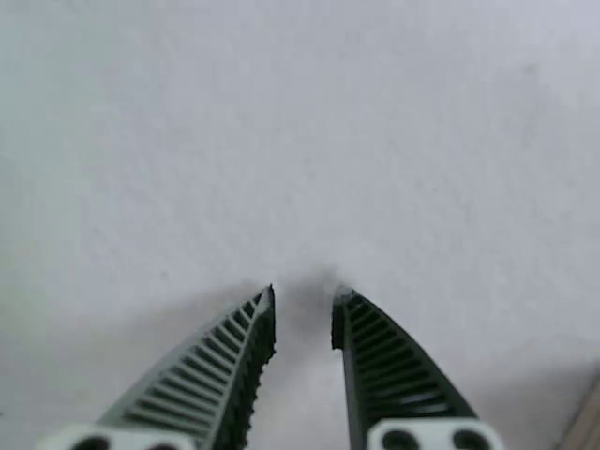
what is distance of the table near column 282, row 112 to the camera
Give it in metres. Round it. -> roughly 0.13 m
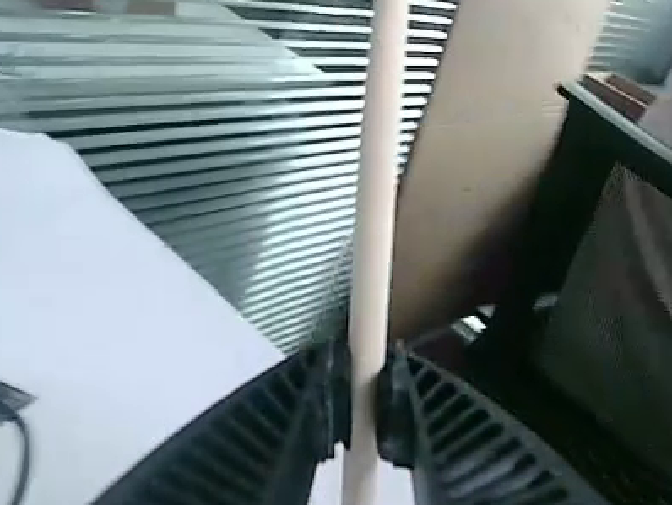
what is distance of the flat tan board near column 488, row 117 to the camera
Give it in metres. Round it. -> roughly 1.02 m
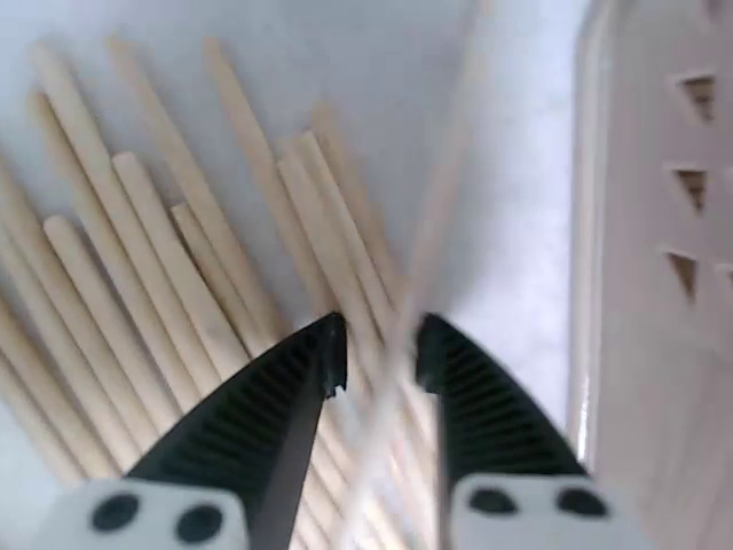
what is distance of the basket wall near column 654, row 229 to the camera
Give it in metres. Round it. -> roughly 0.14 m
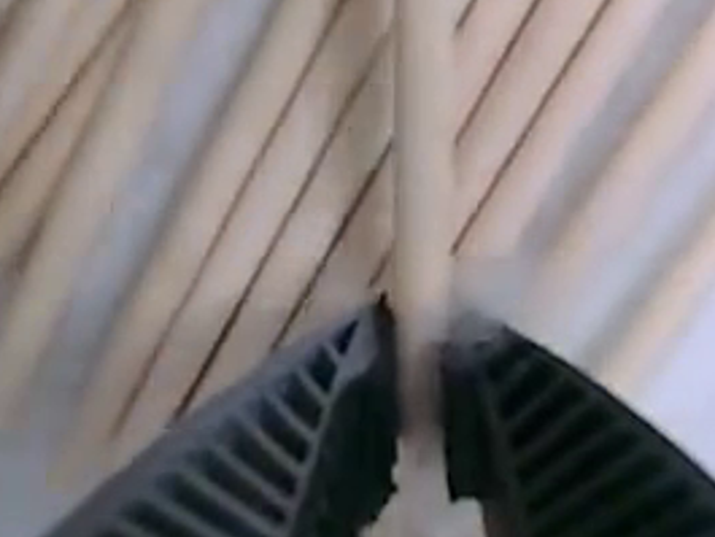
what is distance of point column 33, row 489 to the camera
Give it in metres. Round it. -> roughly 0.16 m
